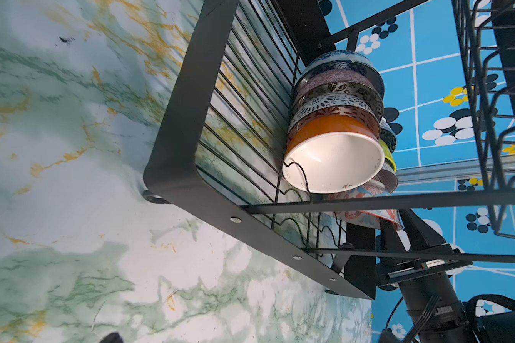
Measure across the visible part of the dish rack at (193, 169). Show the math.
True size ≈ 38.0 cm
Edge pixels: (372, 15), (372, 298)
Size in pixels = 298 - 15 = 283 px
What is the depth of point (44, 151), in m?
0.143
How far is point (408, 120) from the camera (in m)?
0.598
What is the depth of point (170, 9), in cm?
22.2
